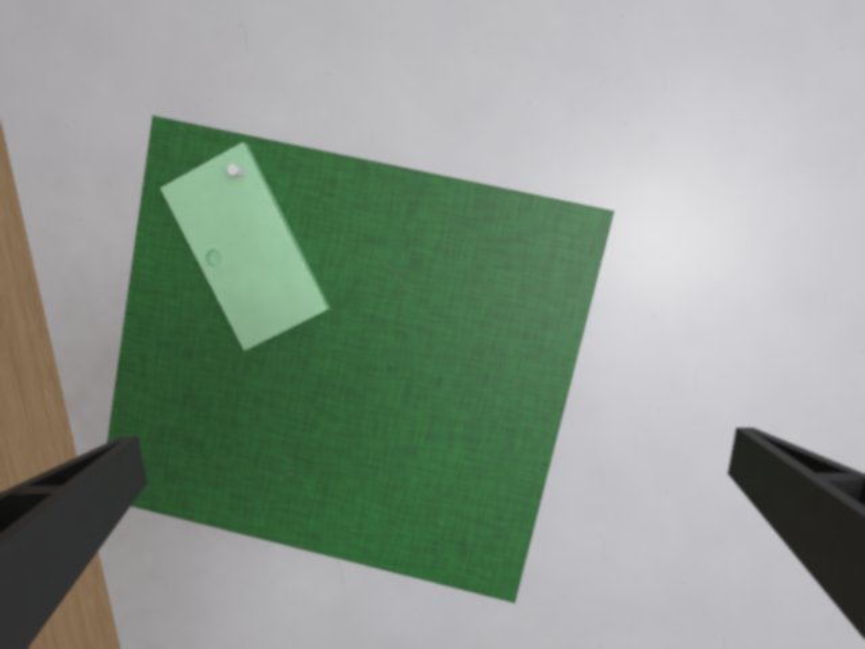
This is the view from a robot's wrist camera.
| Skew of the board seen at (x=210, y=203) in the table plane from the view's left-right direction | 64° |
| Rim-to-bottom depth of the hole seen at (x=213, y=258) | 7 mm |
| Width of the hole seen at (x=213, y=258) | 12 mm |
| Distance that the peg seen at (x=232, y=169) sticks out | 14 mm |
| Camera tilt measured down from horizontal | 82° |
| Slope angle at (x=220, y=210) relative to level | 0° |
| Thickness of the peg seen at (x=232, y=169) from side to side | 7 mm |
